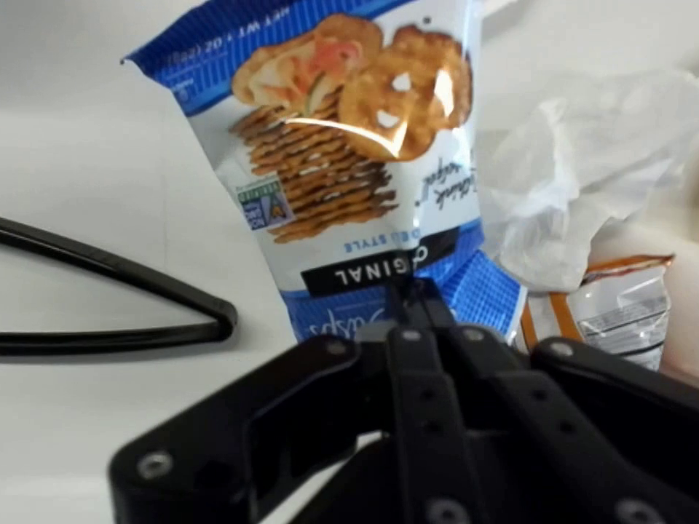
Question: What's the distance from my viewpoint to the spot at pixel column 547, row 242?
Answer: 0.284m

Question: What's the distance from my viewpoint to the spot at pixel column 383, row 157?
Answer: 0.143m

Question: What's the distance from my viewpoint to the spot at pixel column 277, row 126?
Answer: 0.140m

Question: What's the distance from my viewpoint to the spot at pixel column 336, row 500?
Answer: 0.082m

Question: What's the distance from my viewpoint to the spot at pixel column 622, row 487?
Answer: 0.075m

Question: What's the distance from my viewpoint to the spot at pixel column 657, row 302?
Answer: 0.301m

